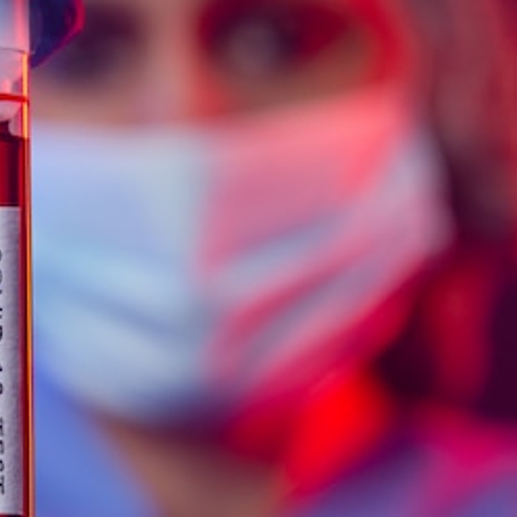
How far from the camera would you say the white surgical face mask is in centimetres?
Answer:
50.7 centimetres
